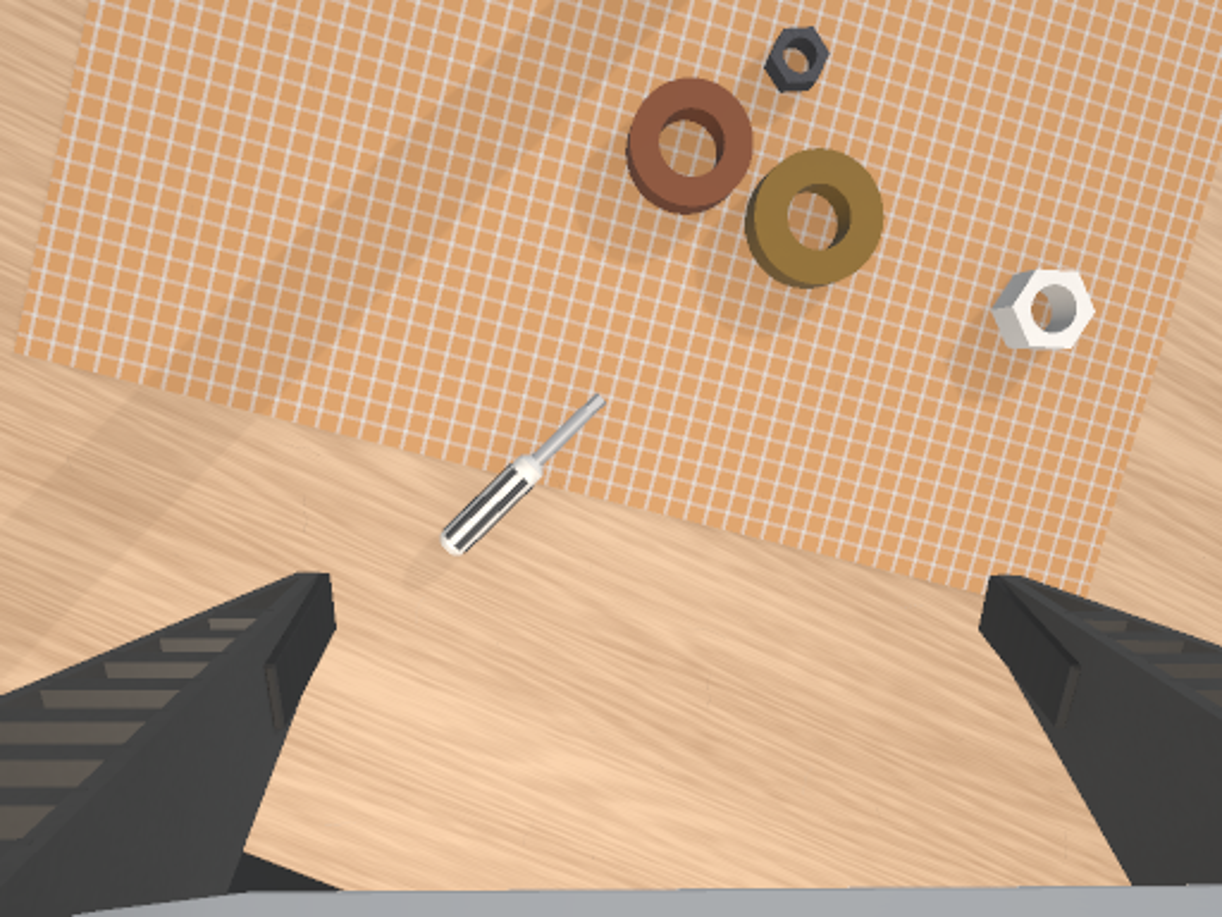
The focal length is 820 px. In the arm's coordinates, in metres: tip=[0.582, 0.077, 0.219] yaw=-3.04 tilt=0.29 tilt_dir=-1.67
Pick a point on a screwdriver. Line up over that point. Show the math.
Screwdriver: at (511, 485)
Where the gripper would land: (568, 442)
Error right in the picture: about -0.028 m
Error up in the picture: about -0.020 m
Picture right, in the arm's axes = (cos(yaw), sin(yaw)) = (cos(-3.04), sin(-3.04)) = (-0.995, -0.101)
Picture up, in the arm's axes = (-sin(yaw), cos(yaw)) = (0.101, -0.995)
Move = error right * picture right + error up * picture up = -0.028 * (-0.995, -0.101) + (-0.020) * (0.101, -0.995) = (0.026, 0.023) m
Target = tip + move = (0.582, 0.077) + (0.026, 0.023) = (0.608, 0.100) m
Distance to move = sqrt(0.026^2 + 0.023^2) = 0.035 m
Lined up to begin with (within 0.02 m)? 0.035 >= 0.02, so no
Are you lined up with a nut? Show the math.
Nut: at (807, 48)
Where the gripper would land: (568, 442)
Error right in the picture: about 0.117 m
Error up in the picture: about 0.197 m
Picture right, in the arm's axes = (cos(yaw), sin(yaw)) = (cos(-3.04), sin(-3.04)) = (-0.995, -0.101)
Picture up, in the arm's axes = (-sin(yaw), cos(yaw)) = (0.101, -0.995)
Move = error right * picture right + error up * picture up = 0.117 * (-0.995, -0.101) + 0.197 * (0.101, -0.995) = (-0.097, -0.208) m
Target = tip + move = (0.582, 0.077) + (-0.097, -0.208) = (0.485, -0.131) m
Distance to move = sqrt((-0.097)^2 + (-0.208)^2) = 0.230 m
Lined up (within 0.02 m)? 0.230 >= 0.02, so no
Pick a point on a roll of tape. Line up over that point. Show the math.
Roll of tape: at (714, 120)
Where the gripper would land: (568, 442)
Error right in the picture: about 0.068 m
Error up in the picture: about 0.158 m
Picture right, in the arm's axes = (cos(yaw), sin(yaw)) = (cos(-3.04), sin(-3.04)) = (-0.995, -0.101)
Picture up, in the arm's axes = (-sin(yaw), cos(yaw)) = (0.101, -0.995)
Move = error right * picture right + error up * picture up = 0.068 * (-0.995, -0.101) + 0.158 * (0.101, -0.995) = (-0.052, -0.164) m
Target = tip + move = (0.582, 0.077) + (-0.052, -0.164) = (0.530, -0.087) m
Distance to move = sqrt((-0.052)^2 + (-0.164)^2) = 0.172 m
Lined up to begin with (within 0.02 m)? 0.172 >= 0.02, so no
